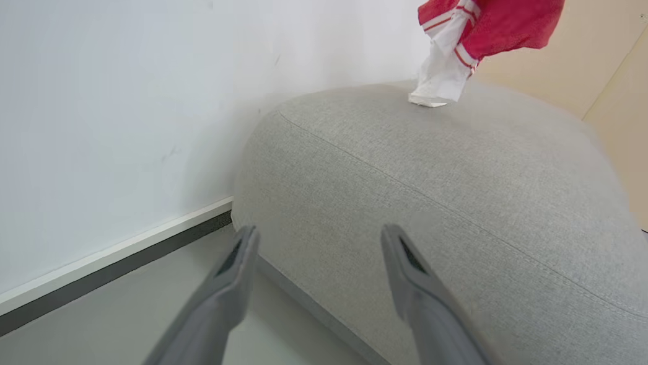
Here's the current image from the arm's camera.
The scene depth at the spot at (579, 163) is 454 millimetres.
Along the camera's viewing axis, the spot at (568, 315) is 273 millimetres out.
The 3D distance between the spot at (181, 105) and the spot at (179, 90) comes to 23 millimetres.
From where the picture was taken, the spot at (173, 187) is about 513 millimetres away.
Between the spot at (179, 90) and the spot at (518, 230), the greater distance from the camera belongs to the spot at (179, 90).
